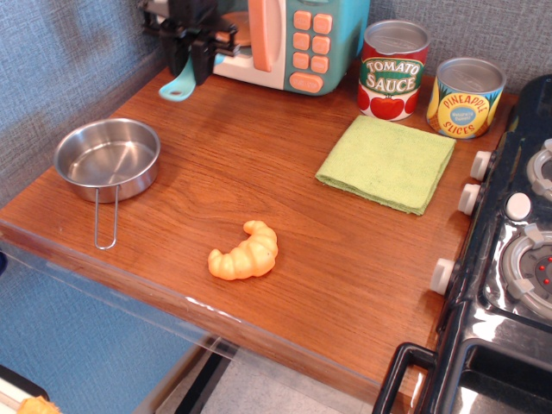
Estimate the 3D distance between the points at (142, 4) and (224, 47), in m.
0.091
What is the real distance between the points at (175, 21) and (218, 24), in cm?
4.0
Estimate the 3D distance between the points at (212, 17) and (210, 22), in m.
0.010
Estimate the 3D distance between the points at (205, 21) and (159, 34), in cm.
5.6
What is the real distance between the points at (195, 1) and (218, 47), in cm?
4.7
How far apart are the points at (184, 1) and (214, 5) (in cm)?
4.4
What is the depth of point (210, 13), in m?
0.497
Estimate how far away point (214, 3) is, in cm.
50.2
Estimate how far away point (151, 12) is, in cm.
49.5
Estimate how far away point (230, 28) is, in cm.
48.0
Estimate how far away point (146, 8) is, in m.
0.498
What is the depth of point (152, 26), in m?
0.511
